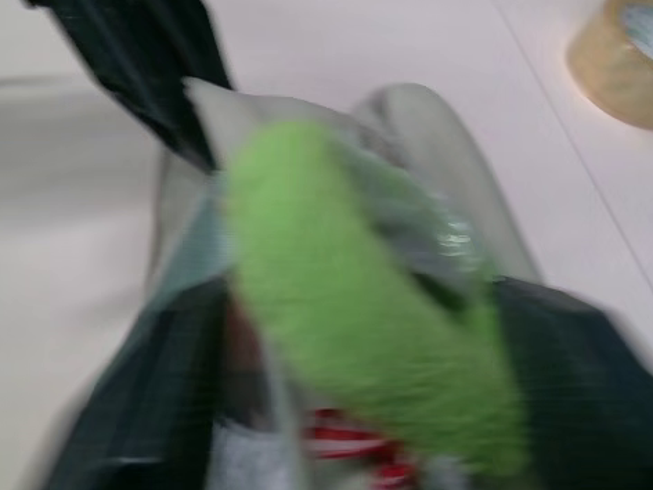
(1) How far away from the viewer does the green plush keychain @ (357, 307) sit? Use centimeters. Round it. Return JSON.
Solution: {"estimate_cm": 8}
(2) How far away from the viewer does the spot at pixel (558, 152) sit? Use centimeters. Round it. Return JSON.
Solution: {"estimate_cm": 39}
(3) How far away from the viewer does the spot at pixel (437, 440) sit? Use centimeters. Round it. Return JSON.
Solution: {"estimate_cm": 8}
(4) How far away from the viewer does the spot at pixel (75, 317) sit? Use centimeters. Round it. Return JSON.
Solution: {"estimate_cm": 24}
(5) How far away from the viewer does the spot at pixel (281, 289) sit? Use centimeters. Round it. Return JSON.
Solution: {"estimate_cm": 8}
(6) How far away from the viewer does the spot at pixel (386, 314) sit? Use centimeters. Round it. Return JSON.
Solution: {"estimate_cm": 8}
